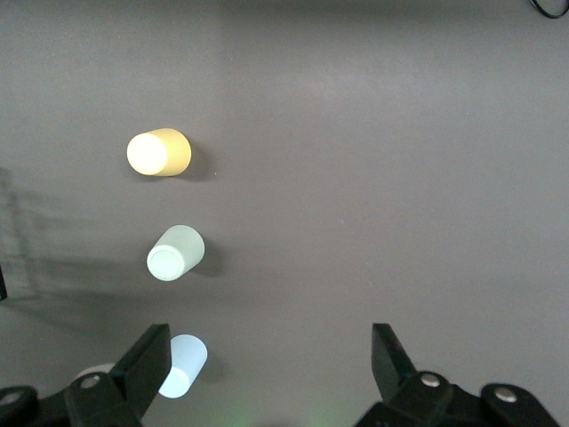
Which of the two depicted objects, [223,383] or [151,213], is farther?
[223,383]

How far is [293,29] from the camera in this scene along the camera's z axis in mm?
514

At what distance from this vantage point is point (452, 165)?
559 millimetres

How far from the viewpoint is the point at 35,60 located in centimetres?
52.2

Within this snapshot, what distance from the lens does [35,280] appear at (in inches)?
23.57

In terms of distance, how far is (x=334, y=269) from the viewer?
59.7cm

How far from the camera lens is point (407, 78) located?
0.530 metres

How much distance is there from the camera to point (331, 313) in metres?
0.615

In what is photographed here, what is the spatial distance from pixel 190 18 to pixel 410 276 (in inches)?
21.51

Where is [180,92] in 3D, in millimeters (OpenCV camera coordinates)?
(-165, -191, 533)

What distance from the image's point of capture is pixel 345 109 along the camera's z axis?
0.540 m

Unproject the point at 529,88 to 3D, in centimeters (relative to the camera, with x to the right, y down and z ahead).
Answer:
(38.0, -19.8, 53.4)

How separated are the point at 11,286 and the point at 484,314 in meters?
0.846

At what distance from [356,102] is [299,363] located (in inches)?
18.49

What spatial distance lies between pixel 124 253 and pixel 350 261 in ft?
1.281

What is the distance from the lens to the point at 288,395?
25.62 inches

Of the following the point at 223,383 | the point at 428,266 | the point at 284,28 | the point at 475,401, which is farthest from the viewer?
the point at 223,383

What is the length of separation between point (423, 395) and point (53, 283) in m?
0.677

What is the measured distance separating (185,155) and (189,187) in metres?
0.056

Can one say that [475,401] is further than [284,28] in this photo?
No

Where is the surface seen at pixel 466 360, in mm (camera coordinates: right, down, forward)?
(335, 272, 637)

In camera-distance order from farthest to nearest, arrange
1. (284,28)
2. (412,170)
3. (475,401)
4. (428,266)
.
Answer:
(428,266) > (412,170) > (284,28) > (475,401)

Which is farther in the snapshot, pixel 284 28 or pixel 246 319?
pixel 246 319
